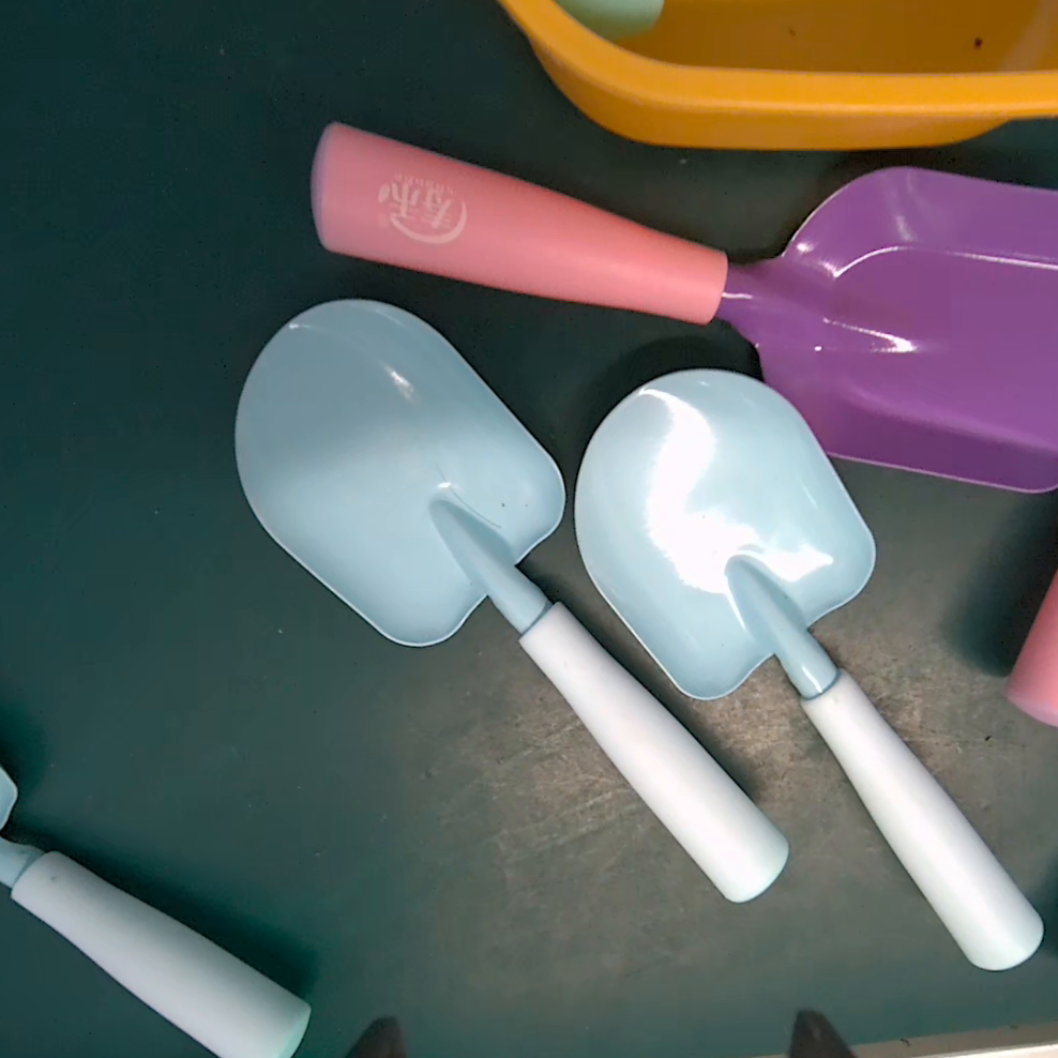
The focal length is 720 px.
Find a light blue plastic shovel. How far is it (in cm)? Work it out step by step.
Location: (727, 544)
Opposite edges: (633, 394), (987, 968)
Apparent span = sqrt((987 - 633)^2 + (968 - 394)^2) = 674 px
Physical span: about 20.5 cm
Distance = focal length * physical span / apparent span = 720 * 20.5 / 674 = 21.9 cm
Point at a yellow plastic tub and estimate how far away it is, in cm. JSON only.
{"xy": [834, 35], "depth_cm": 18.3}
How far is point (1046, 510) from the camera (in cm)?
22.0
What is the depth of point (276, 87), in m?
0.188
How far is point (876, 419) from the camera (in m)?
0.204
